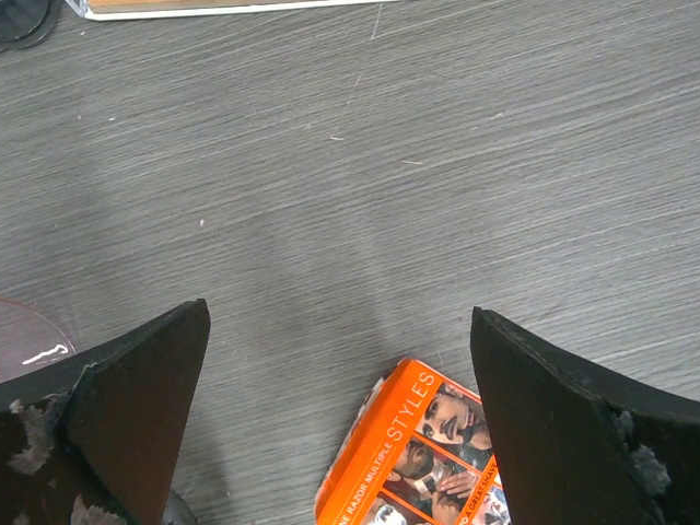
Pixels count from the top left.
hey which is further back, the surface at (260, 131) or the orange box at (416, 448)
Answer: the surface at (260, 131)
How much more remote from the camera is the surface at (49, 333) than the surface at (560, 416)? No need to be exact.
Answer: about 19 cm
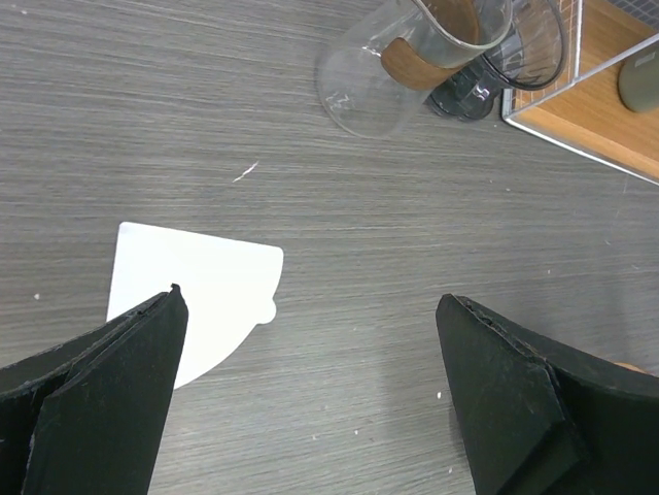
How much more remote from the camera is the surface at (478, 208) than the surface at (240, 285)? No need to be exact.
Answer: about 10 cm
